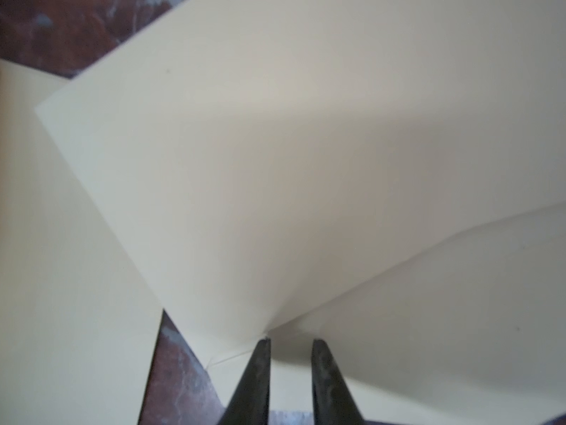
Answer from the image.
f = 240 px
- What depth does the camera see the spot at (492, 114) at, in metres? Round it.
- 0.08 m
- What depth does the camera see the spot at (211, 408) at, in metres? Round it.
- 0.11 m
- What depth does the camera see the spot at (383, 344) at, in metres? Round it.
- 0.10 m
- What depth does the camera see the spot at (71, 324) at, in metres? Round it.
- 0.11 m
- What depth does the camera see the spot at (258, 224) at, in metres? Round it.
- 0.10 m
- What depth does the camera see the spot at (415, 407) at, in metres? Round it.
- 0.10 m
